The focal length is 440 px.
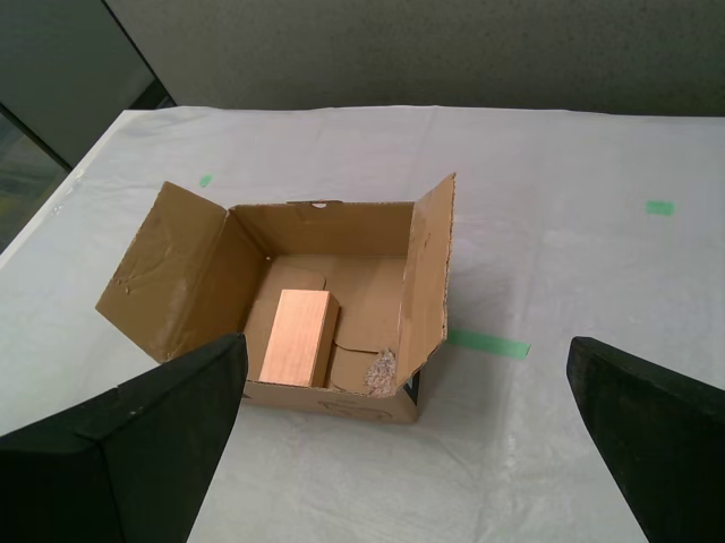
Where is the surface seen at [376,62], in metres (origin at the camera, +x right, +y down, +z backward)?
(0.011, -0.381, -0.791)

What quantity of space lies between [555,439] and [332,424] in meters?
0.214

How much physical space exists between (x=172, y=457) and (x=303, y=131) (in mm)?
705

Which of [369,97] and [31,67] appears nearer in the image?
[369,97]

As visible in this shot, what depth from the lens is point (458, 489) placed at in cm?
39.7

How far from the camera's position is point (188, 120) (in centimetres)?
83.1

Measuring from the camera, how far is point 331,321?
0.496 metres

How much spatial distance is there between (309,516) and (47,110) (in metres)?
1.944

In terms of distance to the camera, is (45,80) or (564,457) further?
(45,80)

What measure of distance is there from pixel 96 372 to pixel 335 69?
0.642 meters

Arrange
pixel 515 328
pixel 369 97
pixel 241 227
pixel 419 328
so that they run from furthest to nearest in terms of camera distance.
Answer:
pixel 369 97, pixel 241 227, pixel 515 328, pixel 419 328

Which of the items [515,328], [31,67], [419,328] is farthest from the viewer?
[31,67]

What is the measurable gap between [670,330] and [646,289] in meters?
0.048

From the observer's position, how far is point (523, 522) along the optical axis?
37.2 cm

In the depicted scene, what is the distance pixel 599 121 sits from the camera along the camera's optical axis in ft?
1.915

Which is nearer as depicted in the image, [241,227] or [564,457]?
[564,457]

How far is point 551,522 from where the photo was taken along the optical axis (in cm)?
36.8

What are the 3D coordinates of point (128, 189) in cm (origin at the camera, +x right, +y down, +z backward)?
(-41.9, -14.8, -76.1)

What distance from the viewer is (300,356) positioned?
0.460 m

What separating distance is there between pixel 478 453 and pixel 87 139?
203.1 cm

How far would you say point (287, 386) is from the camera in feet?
1.261

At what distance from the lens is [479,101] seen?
2.621 feet

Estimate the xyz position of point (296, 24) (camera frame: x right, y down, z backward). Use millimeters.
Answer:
(-131, -444, -777)
